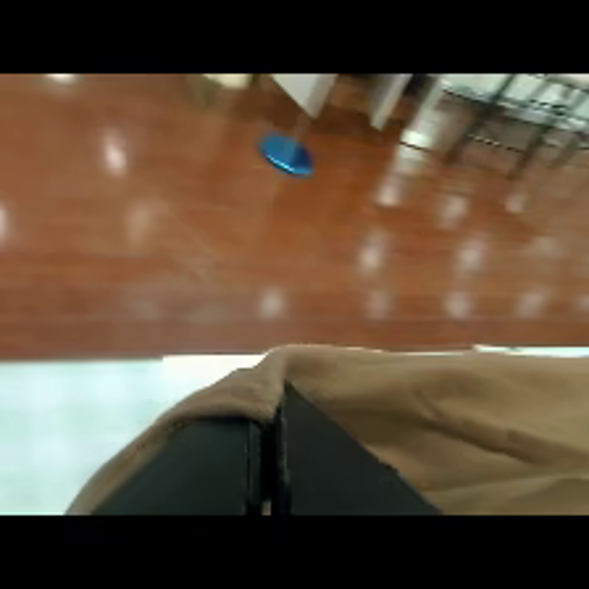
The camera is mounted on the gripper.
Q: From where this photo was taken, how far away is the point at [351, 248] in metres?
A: 1.13
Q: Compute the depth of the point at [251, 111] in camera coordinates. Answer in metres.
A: 1.30
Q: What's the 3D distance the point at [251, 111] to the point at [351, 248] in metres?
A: 0.38
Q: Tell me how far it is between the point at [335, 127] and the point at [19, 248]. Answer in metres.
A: 0.80
